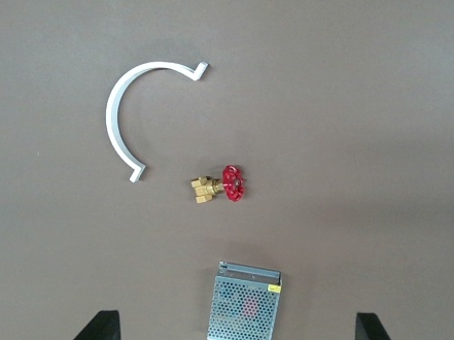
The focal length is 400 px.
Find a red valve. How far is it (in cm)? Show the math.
Location: (233, 174)
Edges: (230, 165), (235, 201)
Apparent span = √((235 − 230)² + (201 − 165)²) = 36 px
Actual span ≈ 5.3 cm
Depth = focal length × actual span ÷ apparent span = 400 × 5.3 ÷ 36 = 58.9 cm
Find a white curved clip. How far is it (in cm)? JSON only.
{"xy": [118, 91], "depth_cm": 55.9}
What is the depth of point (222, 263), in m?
0.63
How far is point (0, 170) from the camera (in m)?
0.61
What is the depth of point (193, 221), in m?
0.62
